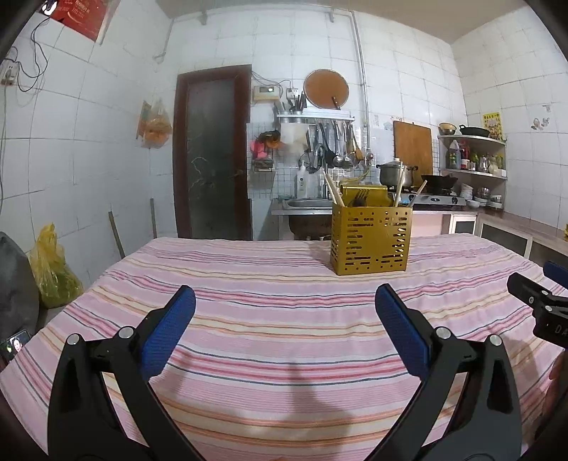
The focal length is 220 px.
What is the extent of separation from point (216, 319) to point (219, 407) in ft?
0.44

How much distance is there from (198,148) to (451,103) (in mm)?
2557

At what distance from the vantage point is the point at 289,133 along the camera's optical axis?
4.692 feet

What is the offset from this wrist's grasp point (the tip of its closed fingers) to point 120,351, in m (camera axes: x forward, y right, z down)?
(-0.081, -0.055, 0.008)

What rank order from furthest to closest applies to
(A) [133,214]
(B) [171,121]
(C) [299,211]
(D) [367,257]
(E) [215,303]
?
(B) [171,121] > (A) [133,214] > (C) [299,211] > (D) [367,257] > (E) [215,303]

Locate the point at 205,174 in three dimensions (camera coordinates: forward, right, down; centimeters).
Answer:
(165.8, -63.1, -41.5)

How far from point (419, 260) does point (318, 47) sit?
189.8cm

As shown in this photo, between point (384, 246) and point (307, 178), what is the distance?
1273 millimetres

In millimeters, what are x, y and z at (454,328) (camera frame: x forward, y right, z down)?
(201, 225, 136)

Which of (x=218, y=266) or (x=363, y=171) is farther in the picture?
(x=363, y=171)

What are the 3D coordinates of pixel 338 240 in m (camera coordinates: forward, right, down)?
(0.399, 0.102, 0.027)

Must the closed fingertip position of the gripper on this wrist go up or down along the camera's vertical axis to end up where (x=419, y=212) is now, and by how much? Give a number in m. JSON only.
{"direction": "up", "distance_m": 0.114}

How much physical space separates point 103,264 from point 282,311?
1.33 meters

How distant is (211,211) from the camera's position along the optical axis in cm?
172.7

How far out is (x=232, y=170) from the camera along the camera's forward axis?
1652 mm

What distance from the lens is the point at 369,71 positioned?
57.84 inches

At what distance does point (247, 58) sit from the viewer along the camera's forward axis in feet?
4.67

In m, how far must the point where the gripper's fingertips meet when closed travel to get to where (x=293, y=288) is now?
0.23

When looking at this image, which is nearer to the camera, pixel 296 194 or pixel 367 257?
pixel 367 257

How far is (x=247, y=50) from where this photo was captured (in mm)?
1404

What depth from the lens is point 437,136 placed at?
1.61 m

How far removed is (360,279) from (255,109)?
5.183 feet

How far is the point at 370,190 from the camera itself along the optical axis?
0.44 m

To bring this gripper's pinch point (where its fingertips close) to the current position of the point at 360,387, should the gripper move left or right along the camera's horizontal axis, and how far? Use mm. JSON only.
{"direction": "right", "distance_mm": 70}

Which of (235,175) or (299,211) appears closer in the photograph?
(299,211)

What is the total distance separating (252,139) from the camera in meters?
1.58

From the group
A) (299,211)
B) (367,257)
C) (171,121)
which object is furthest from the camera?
(171,121)
